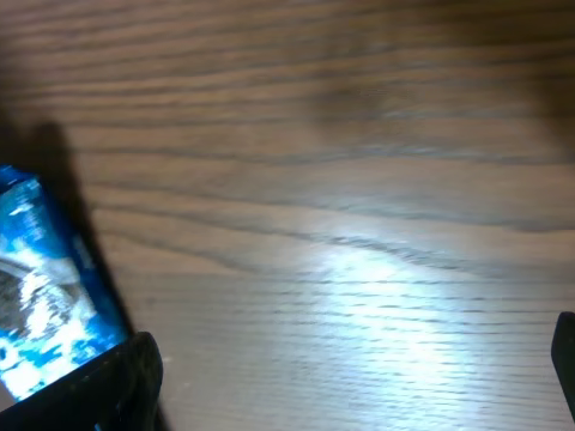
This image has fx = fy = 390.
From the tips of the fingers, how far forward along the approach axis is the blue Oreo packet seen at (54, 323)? 2.9 in ahead.
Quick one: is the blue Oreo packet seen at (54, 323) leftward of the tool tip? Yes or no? yes
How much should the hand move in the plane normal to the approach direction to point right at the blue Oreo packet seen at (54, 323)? It's 5.5 in to the left and 2.1 in down.
